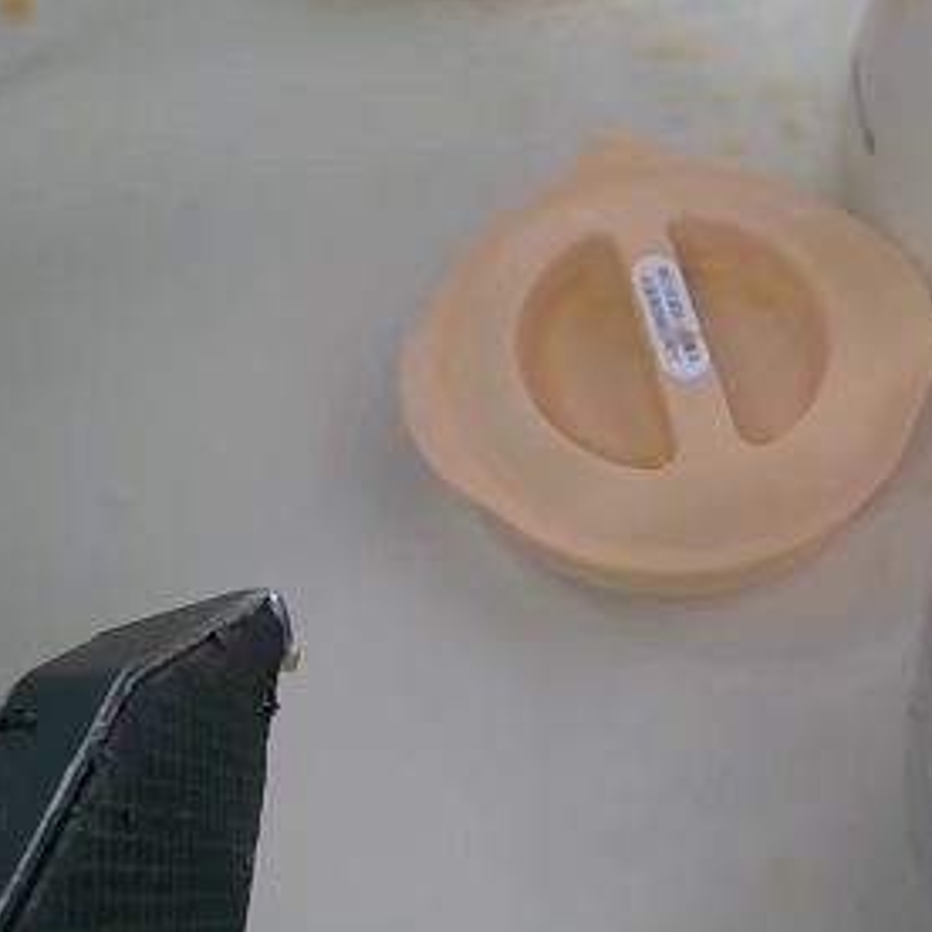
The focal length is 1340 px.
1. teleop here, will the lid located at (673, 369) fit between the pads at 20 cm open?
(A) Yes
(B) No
A
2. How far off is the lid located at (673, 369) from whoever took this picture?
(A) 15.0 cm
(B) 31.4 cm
B
